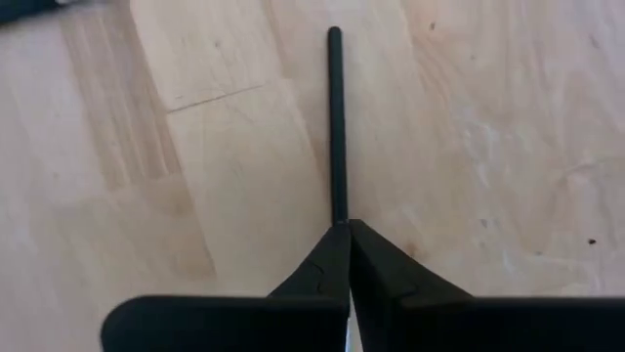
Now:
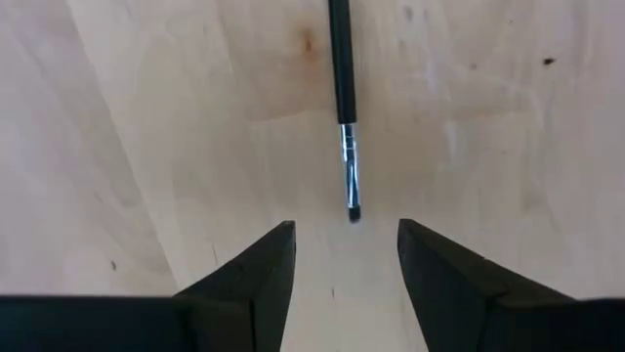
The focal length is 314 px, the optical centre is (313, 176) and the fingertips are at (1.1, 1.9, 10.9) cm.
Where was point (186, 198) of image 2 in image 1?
out of view
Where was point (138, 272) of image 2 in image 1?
out of view
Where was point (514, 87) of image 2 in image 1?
[572, 263]
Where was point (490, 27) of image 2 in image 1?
[545, 224]
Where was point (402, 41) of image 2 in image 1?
[482, 243]
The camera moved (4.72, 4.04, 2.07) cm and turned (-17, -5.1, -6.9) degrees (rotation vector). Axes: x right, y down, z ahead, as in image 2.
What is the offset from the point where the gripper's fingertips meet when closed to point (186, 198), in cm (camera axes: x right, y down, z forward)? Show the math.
In image 1: out of view, so can't triangulate
Depth ≈ 11.7 cm
Right of the camera = (x - centre x) * depth / focal length = (186 - 313) * 11.7 / 314 = -4.7 cm
Down from the camera = (y - centre y) * depth / focal length = (198 - 176) * 11.7 / 314 = 0.8 cm
Offset = (right, down, depth) - fingertips = (-4.7, 0.8, 11.7) - (1.1, 1.9, 10.9) = (-5.8, -1.1, 0.8) cm
If I closed now, would that point be between the fingertips? no
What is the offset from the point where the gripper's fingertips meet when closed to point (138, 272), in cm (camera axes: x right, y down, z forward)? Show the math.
In image 1: out of view, so can't triangulate
Depth ≈ 12.9 cm
Right of the camera = (x - centre x) * depth / focal length = (138 - 313) * 12.9 / 314 = -7.2 cm
Down from the camera = (y - centre y) * depth / focal length = (272 - 176) * 12.9 / 314 = 3.9 cm
Offset = (right, down, depth) - fingertips = (-7.2, 3.9, 12.9) - (1.1, 1.9, 10.9) = (-8.3, 2.0, 2.0) cm
If I closed now, would that point be between the fingertips? no
